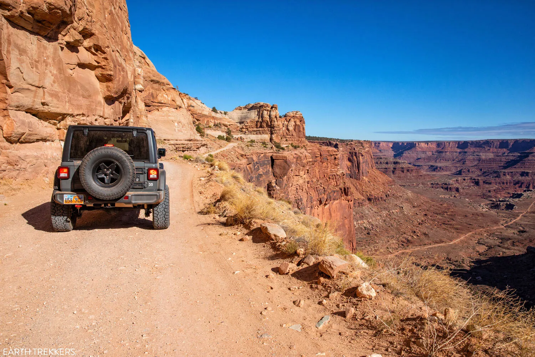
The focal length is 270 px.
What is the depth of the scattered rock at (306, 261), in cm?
440.2
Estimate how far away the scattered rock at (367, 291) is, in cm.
331.4
